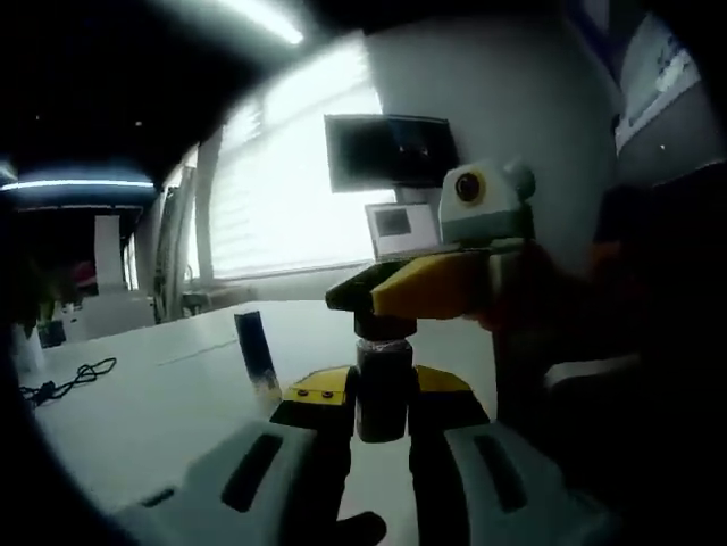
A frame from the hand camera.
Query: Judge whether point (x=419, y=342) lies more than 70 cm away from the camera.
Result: no
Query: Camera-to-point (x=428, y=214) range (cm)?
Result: 112.9 cm
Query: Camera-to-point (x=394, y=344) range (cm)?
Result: 10.7 cm
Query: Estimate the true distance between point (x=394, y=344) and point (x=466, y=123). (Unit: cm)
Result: 125.8 cm
